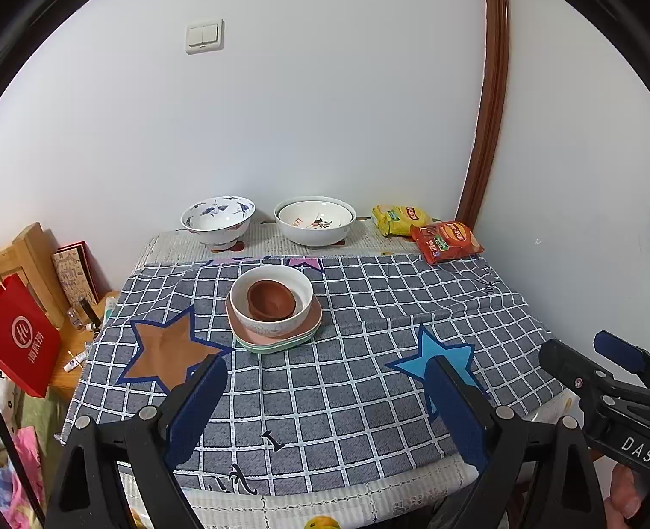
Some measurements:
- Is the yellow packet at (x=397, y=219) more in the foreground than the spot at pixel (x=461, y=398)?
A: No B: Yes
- A
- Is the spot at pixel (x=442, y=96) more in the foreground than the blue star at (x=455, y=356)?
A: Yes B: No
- B
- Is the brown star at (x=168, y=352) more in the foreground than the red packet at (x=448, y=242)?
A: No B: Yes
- B
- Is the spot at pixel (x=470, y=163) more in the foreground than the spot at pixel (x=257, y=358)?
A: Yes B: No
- B
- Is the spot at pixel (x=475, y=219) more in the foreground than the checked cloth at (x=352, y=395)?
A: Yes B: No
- B
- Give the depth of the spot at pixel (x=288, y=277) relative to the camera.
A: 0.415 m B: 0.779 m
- A
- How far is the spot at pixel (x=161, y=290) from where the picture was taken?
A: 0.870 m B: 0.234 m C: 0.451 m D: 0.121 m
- C
